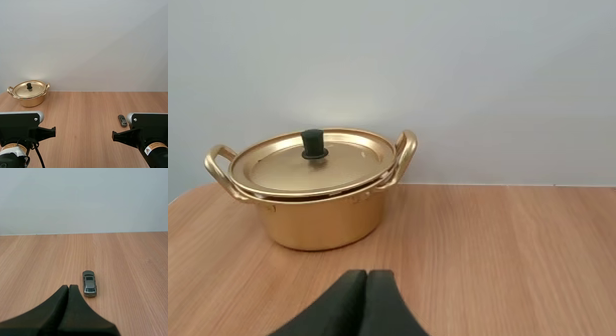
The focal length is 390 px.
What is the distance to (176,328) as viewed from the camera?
0.302 m

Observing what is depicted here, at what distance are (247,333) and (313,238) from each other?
102 millimetres

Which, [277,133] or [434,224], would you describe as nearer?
[434,224]

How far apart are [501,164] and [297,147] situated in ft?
0.795

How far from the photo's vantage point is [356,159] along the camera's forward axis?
400mm

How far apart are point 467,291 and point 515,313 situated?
4.3 cm

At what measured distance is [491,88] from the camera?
17.37 inches

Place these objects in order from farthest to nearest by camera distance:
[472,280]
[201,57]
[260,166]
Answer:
1. [201,57]
2. [260,166]
3. [472,280]

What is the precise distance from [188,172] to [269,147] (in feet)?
0.600

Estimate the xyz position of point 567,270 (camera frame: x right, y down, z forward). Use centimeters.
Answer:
(15.6, 9.0, 33.4)

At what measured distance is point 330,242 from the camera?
0.375 meters

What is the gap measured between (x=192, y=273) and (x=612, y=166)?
1.542 feet

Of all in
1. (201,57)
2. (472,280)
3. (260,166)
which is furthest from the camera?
(201,57)

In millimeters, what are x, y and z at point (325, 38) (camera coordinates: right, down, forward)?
(-73, -143, 443)

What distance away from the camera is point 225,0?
0.440 metres

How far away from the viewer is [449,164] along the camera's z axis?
19.19 inches

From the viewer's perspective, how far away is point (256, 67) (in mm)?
468

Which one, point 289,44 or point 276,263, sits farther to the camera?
point 289,44

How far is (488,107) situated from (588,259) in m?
0.198

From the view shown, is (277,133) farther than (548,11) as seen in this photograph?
Yes

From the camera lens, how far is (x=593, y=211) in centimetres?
41.9

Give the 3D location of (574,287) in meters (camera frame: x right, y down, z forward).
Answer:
(0.152, 0.100, 0.313)

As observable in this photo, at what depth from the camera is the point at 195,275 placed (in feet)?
1.181
